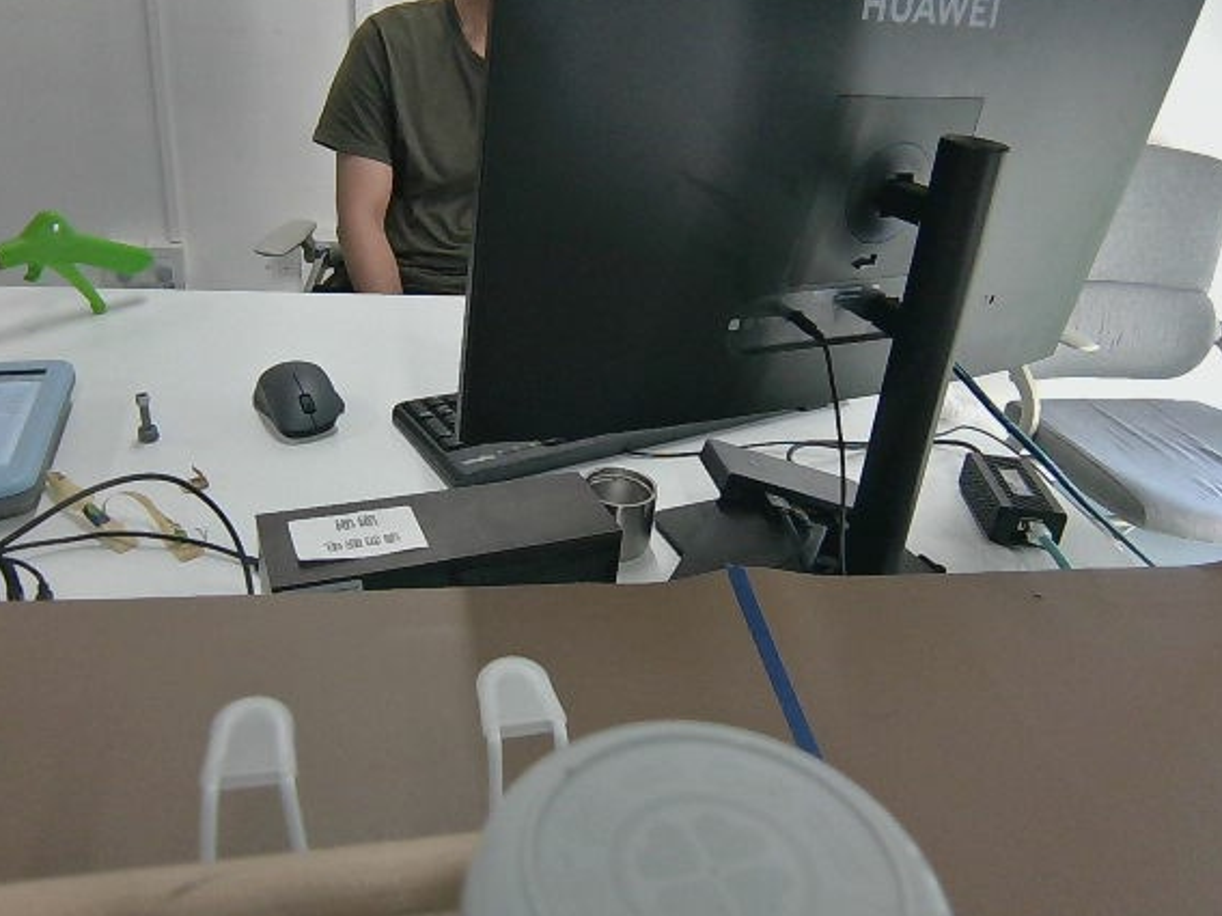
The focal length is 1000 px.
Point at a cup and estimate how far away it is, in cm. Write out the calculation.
Pixel: (626, 492)
Endpoints: (614, 468), (647, 546)
Apparent size = sqrt((647 - 614)**2 + (546 - 468)**2) = 85 px
Real size ~ 6.4 cm
Depth = focal length * real size / apparent size = 1000 * 6.4 / 85 = 75.3 cm
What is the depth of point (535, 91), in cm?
50.4
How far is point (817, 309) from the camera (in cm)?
65.7
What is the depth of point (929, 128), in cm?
61.6
